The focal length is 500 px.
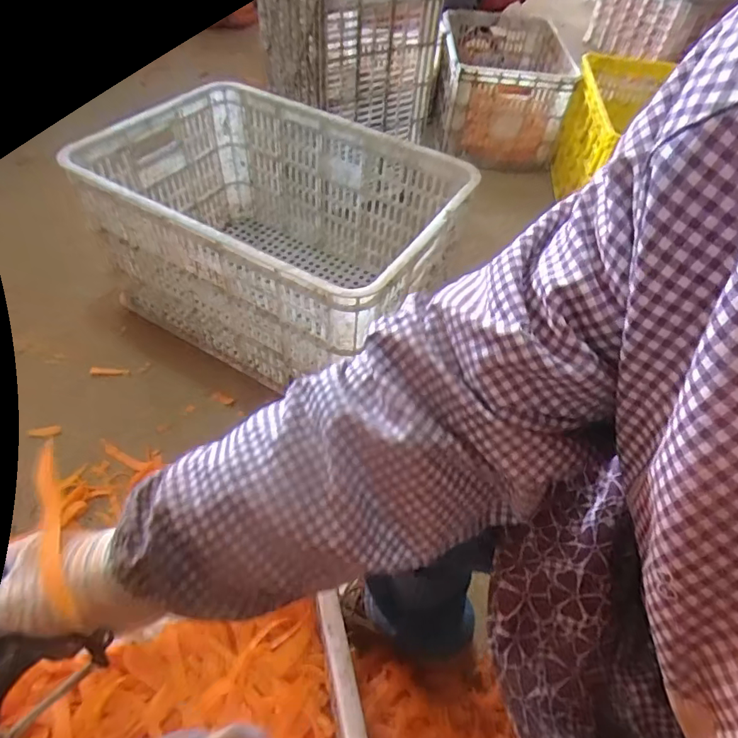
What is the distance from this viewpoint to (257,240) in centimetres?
110.1

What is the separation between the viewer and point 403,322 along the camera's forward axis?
267 millimetres

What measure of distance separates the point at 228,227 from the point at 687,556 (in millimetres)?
1097

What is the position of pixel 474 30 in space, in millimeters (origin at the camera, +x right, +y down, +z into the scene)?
(264, -846, 1248)

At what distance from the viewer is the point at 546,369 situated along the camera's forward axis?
220 mm

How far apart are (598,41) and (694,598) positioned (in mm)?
2092

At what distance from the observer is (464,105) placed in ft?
3.762

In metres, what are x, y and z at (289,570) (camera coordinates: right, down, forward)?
(-0.042, 0.108, 0.266)

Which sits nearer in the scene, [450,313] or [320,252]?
[450,313]

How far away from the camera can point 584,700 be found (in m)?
0.302

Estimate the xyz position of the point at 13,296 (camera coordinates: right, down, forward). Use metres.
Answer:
(-0.625, -0.128, 0.878)

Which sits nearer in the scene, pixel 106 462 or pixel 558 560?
pixel 558 560

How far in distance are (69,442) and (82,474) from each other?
0.075 metres

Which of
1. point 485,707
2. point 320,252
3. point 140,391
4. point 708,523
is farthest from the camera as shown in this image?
point 320,252

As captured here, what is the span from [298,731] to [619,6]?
83.56 inches

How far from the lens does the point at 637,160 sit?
191 millimetres

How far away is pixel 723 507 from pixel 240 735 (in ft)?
0.700

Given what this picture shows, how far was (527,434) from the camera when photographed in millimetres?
247

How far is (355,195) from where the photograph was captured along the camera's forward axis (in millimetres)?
980

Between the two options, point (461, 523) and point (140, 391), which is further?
point (140, 391)

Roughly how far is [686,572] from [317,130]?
895 millimetres

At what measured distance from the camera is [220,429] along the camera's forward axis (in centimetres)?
82.9

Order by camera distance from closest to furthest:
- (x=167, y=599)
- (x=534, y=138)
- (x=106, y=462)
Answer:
(x=167, y=599) → (x=106, y=462) → (x=534, y=138)
